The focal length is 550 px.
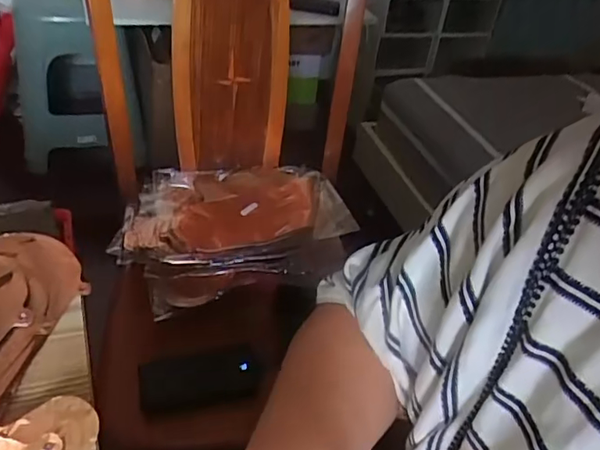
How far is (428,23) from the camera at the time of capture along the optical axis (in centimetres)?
274.0

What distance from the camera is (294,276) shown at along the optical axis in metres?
0.845

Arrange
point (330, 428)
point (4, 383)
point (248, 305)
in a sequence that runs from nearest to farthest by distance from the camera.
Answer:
point (330, 428) → point (4, 383) → point (248, 305)

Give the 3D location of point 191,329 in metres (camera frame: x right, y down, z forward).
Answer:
(-0.162, 0.155, 0.820)

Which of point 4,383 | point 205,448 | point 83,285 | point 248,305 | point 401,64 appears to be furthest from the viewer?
point 401,64

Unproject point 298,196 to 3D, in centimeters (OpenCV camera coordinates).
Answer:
(-0.2, -5.0, 96.4)

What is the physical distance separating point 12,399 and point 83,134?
172.1 centimetres

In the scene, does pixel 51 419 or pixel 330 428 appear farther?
pixel 51 419

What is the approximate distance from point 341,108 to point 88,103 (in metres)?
1.756

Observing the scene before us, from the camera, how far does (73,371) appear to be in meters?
0.385

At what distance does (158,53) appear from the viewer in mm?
1985

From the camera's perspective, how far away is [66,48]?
194.6cm

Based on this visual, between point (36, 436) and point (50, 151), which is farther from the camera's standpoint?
point (50, 151)

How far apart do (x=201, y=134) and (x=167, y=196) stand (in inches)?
5.12

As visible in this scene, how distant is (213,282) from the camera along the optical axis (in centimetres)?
81.9

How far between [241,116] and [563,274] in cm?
84.4

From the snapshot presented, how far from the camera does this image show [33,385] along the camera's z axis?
373 millimetres

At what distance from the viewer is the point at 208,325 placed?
820 mm

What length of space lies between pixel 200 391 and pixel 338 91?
0.580 meters

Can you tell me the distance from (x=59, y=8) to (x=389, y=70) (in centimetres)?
145.9

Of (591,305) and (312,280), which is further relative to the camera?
(312,280)

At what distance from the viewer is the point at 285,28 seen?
989mm

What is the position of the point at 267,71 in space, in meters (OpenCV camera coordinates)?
(-0.061, -0.290, 1.041)
